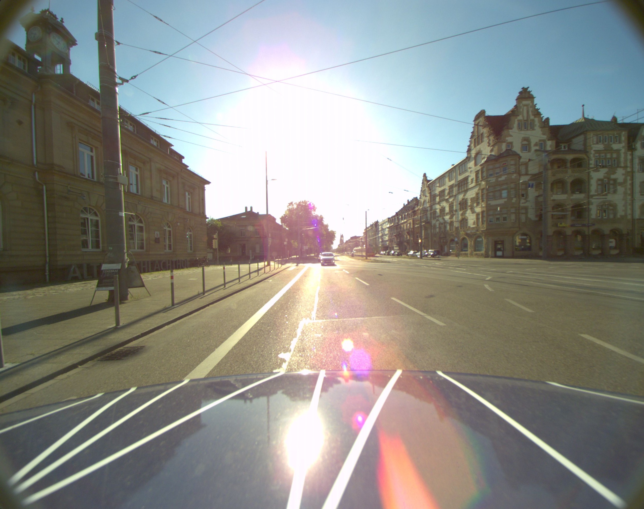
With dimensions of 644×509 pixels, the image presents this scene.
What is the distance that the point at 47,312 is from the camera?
652 centimetres

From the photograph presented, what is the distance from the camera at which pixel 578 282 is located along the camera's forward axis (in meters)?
10.7

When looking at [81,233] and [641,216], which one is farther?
[641,216]

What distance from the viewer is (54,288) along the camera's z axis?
10576 millimetres

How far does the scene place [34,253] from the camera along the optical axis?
452 inches

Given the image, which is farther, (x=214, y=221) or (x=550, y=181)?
(x=214, y=221)

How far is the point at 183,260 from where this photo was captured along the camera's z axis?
70.8 feet

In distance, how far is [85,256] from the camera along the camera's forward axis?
13.3 m

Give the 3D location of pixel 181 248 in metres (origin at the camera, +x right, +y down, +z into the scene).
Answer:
(-13.82, -0.85, 22.05)

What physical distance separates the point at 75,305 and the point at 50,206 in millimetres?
8970

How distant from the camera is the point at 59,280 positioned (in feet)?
39.6

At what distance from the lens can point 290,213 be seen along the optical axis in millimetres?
65745

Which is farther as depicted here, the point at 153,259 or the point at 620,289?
the point at 153,259

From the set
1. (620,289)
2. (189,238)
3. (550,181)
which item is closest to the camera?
(620,289)

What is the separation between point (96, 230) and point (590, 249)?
58.6 m

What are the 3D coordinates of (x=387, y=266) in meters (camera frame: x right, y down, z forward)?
(6.64, 0.99, 23.27)

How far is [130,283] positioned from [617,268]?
29.6m

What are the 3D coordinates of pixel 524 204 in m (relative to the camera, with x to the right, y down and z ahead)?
(30.57, -7.88, 34.31)

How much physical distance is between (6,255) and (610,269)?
117 feet

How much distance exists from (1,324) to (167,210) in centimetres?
1703

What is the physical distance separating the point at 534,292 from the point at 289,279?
38.5 feet

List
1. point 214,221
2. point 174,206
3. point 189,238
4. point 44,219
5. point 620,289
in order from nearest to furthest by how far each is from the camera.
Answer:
point 620,289 < point 44,219 < point 174,206 < point 189,238 < point 214,221

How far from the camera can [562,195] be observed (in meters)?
32.2
